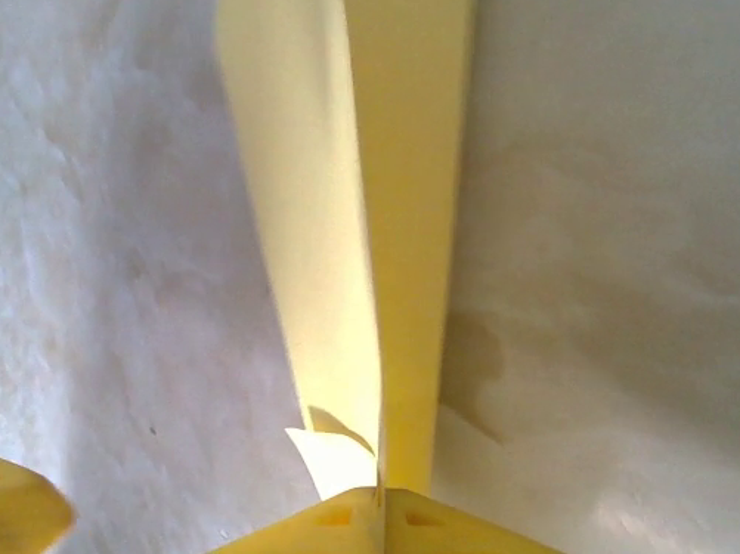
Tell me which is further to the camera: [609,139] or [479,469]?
[479,469]

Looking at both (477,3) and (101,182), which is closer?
(477,3)

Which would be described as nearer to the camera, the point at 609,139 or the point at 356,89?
the point at 609,139

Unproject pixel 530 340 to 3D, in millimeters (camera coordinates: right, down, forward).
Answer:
(34, 13, 121)

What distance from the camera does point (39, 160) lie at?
0.291 m

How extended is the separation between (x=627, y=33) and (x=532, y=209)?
35mm

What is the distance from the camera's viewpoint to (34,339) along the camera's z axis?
33.0 cm

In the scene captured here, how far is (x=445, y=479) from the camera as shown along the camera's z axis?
141 mm

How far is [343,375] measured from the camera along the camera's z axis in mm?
159

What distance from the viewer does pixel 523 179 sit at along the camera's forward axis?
118 millimetres

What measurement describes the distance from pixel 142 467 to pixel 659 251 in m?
0.234

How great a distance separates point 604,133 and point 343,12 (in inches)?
2.77

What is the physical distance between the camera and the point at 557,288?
0.116 meters

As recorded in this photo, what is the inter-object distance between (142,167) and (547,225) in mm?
164

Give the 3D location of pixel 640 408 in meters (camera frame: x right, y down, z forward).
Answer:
(0.051, 0.025, 0.107)

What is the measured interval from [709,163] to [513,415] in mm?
63

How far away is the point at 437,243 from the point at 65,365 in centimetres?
25.1

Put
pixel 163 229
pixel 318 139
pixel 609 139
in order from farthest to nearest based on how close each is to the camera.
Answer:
1. pixel 163 229
2. pixel 318 139
3. pixel 609 139

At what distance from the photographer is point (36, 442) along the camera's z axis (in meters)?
0.353

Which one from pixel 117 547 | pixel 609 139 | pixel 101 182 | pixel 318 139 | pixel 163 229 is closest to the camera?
pixel 609 139

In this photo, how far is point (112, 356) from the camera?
261 millimetres

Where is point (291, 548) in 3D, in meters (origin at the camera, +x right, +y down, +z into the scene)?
(-0.010, 0.033, 0.070)

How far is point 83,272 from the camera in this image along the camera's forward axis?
10.69 inches
